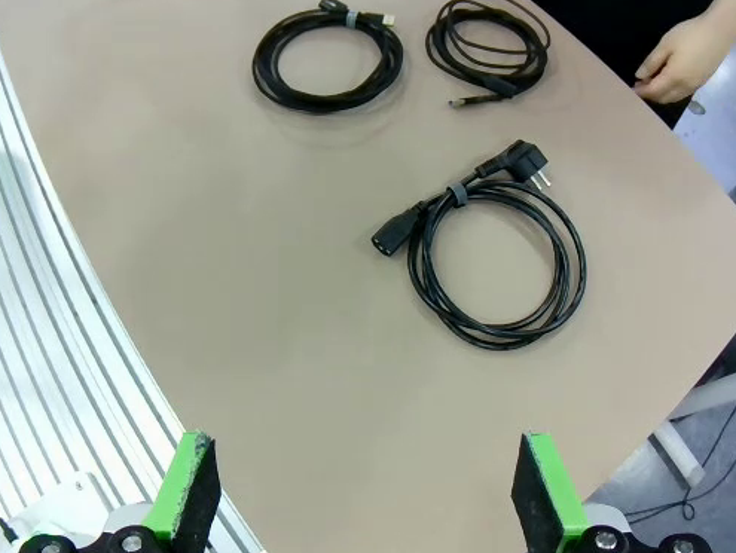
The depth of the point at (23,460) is 52.0cm.
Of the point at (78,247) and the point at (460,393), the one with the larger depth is the point at (78,247).
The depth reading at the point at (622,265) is 47.8cm.
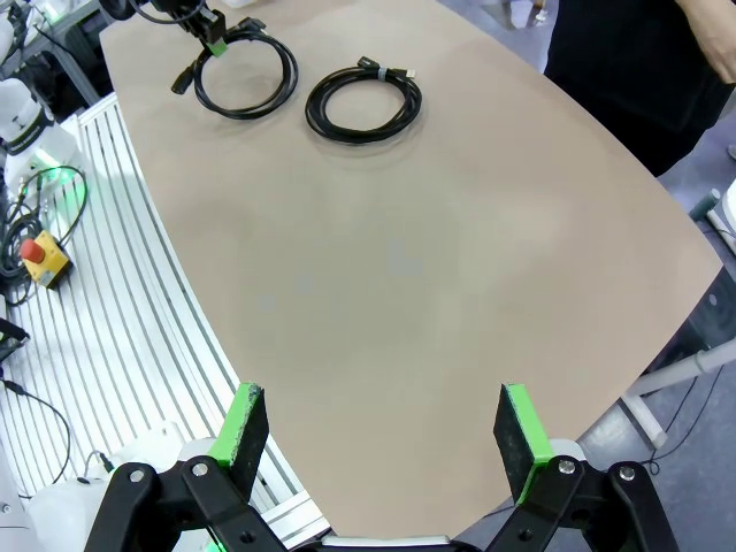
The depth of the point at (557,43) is 62.1cm.
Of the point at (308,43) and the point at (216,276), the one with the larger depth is the point at (308,43).
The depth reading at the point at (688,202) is 150.3cm.
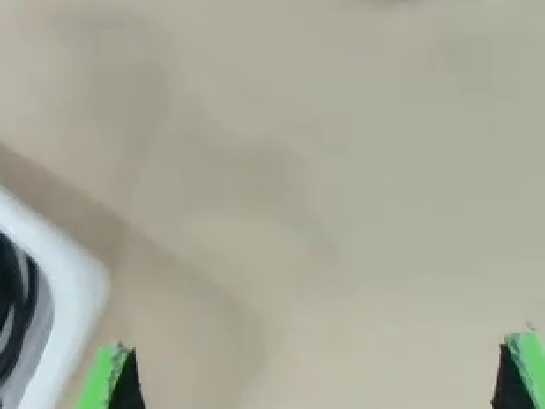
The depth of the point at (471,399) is 39.4cm.
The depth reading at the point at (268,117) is 41.0cm.
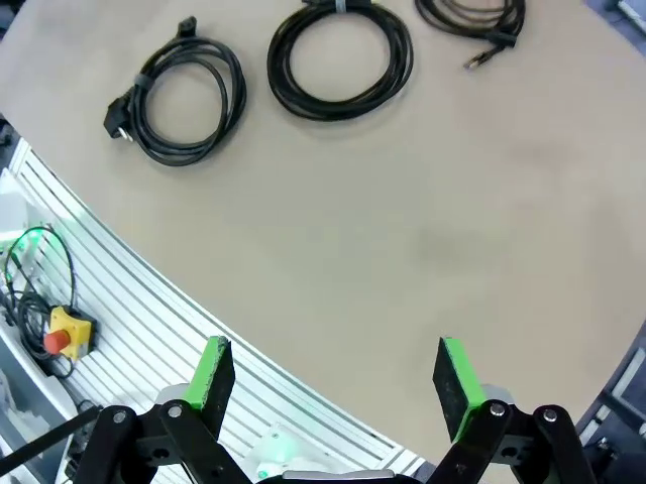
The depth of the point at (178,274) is 39.4cm.
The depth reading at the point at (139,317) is 57.1cm.
